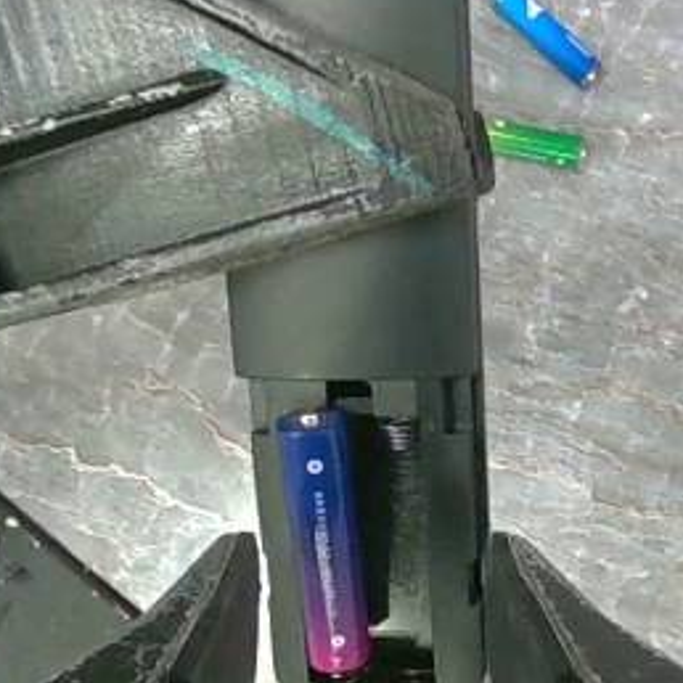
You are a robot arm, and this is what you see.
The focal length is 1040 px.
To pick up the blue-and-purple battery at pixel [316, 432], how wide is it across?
1.0 centimetres
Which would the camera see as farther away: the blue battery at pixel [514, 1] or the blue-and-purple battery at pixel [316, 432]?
the blue battery
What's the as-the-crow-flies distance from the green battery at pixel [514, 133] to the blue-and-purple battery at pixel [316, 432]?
20.4 centimetres
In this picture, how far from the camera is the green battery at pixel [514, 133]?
32.8 centimetres
